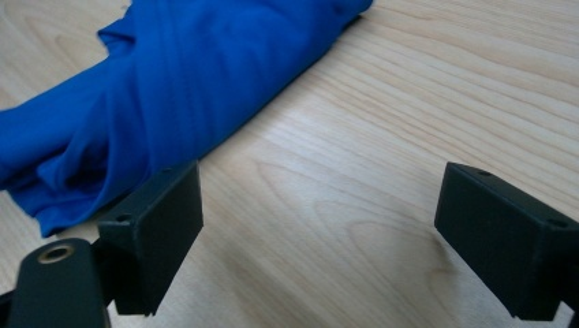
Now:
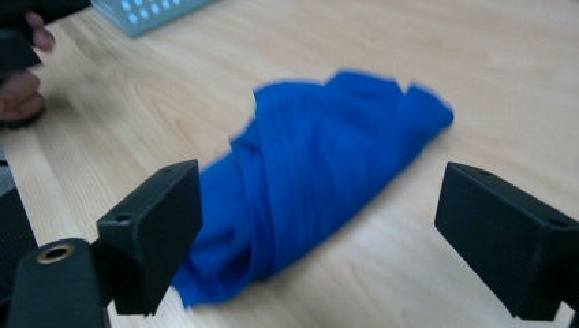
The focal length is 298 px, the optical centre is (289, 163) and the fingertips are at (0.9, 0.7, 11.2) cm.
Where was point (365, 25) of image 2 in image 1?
out of view
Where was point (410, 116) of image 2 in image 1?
out of view
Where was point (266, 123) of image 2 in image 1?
[145, 9]
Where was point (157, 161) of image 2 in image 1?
[27, 85]
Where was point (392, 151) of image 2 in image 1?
[308, 33]
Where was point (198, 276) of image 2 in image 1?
[50, 194]
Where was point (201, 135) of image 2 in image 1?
[85, 50]
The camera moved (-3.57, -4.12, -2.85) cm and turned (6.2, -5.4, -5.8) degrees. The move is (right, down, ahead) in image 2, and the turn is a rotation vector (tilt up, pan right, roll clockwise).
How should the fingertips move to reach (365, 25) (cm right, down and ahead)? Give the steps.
Match in image 1: out of view, so can't triangulate
Estimated depth ~ 32.0 cm
Right of the camera ~ 8.3 cm
Down from the camera ~ -15.0 cm
Offset = (right, down, depth) - fingertips = (8.3, -15.0, 32.0) - (0.9, 0.7, 11.2) = (7.4, -15.7, 20.8) cm
Is that point where the fingertips would close? no
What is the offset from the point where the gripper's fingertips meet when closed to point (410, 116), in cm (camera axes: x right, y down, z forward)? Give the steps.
Match in image 1: out of view, so can't triangulate
Estimated depth ~ 18.2 cm
Right of the camera = (x - centre x) * depth / focal length = (410 - 289) * 18.2 / 298 = 7.4 cm
Down from the camera = (y - centre y) * depth / focal length = (116 - 163) * 18.2 / 298 = -2.9 cm
Offset = (right, down, depth) - fingertips = (7.4, -2.9, 18.2) - (0.9, 0.7, 11.2) = (6.5, -3.6, 7.0) cm
Is that point where the fingertips would close? no
